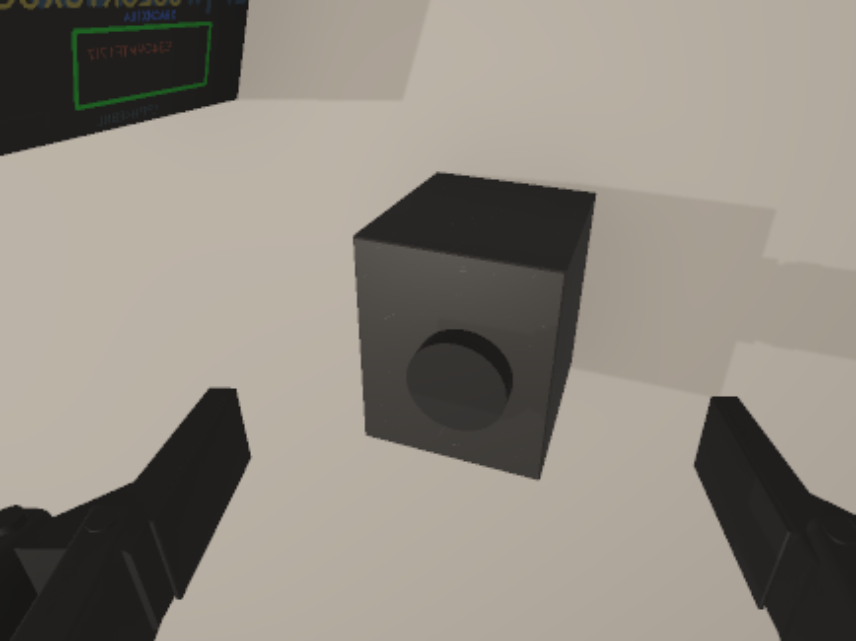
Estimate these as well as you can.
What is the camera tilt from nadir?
37°
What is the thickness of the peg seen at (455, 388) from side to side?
1 inch
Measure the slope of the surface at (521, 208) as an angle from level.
90°
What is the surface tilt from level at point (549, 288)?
0°
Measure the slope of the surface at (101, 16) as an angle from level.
90°
